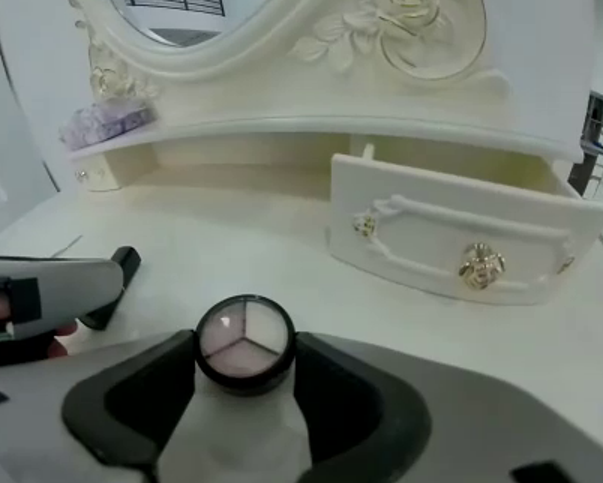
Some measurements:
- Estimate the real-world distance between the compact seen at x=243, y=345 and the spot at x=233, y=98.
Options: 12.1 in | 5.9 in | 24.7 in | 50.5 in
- 12.1 in
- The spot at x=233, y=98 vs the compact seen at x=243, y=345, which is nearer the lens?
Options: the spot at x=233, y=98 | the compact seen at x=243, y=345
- the compact seen at x=243, y=345
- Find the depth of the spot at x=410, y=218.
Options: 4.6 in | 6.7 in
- 4.6 in
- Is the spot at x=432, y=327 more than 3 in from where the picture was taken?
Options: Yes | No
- Yes
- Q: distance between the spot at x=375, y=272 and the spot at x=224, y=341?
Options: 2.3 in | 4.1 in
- 4.1 in
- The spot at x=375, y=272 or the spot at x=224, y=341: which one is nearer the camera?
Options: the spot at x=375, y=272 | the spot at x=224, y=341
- the spot at x=224, y=341
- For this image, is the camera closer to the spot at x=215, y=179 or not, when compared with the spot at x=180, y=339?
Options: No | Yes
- No
